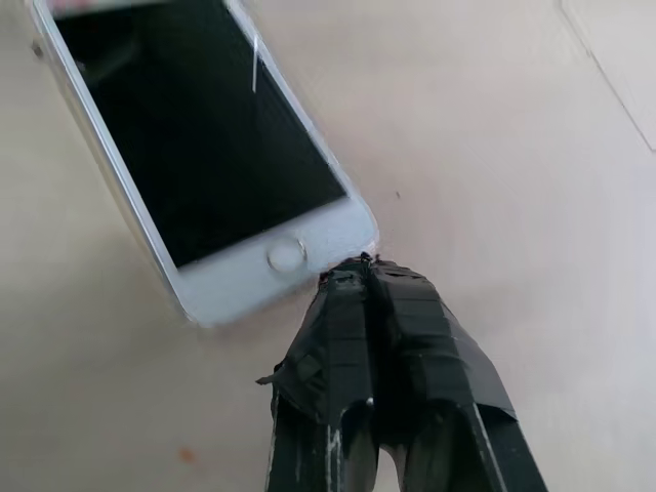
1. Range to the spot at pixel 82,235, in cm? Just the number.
9.8
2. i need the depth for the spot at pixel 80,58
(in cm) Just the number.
10.6
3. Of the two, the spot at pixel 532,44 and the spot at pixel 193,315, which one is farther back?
spot at pixel 532,44
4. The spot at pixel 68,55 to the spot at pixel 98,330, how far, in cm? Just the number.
7.3
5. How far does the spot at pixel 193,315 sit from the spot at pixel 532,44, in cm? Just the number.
17.0
